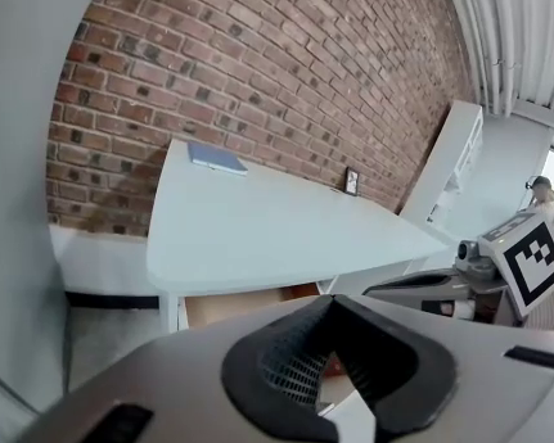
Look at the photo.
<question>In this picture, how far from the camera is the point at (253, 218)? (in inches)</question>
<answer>Maybe 13.4 in.</answer>
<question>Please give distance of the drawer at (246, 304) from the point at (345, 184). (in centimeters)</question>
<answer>They're about 81.5 cm apart.</answer>
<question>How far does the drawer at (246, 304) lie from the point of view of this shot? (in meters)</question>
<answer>The drawer at (246, 304) sits about 0.434 m away.</answer>
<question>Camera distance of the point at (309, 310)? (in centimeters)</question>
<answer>Close to 9.7 cm.</answer>
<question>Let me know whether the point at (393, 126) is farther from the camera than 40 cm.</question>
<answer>yes</answer>
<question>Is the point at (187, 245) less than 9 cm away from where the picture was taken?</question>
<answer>no</answer>
